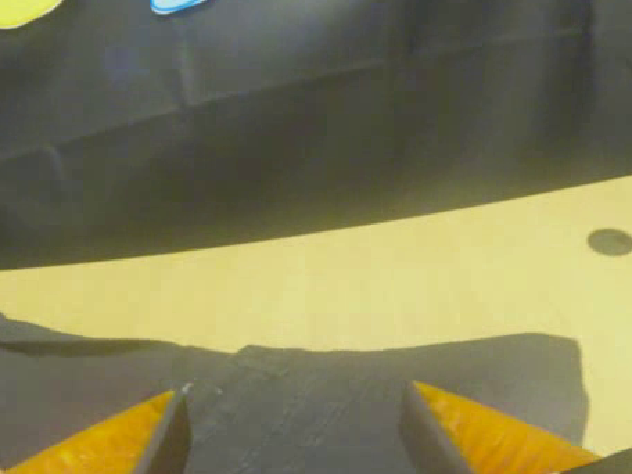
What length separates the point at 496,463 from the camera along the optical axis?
0.298 ft

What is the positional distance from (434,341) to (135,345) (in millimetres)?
283

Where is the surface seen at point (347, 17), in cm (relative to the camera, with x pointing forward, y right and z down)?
(53.3, 4.7, -33.5)

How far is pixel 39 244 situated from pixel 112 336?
0.487 meters

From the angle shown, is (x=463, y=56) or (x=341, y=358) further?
(x=463, y=56)

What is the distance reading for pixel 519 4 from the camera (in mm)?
520

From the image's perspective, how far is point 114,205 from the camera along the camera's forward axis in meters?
0.700

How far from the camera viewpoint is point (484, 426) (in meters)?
0.113

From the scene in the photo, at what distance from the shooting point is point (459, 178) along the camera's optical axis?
63.9cm

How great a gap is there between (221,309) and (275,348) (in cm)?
9.8

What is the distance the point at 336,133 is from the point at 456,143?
179 mm

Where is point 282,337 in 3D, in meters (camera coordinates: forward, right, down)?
(0.389, -0.029, 0.103)

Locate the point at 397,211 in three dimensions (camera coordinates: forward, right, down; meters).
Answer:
(0.662, 0.123, -0.043)

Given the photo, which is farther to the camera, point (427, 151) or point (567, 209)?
point (427, 151)

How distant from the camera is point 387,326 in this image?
0.373 meters

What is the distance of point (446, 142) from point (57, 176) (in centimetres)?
66.6

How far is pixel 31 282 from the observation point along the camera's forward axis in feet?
1.986

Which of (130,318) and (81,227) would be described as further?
(81,227)

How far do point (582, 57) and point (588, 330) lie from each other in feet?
1.672

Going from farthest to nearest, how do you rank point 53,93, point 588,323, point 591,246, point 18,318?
point 53,93 > point 18,318 > point 591,246 > point 588,323

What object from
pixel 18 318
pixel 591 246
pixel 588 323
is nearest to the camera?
pixel 588 323

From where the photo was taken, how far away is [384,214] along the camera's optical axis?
665 mm

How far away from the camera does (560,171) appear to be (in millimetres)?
634
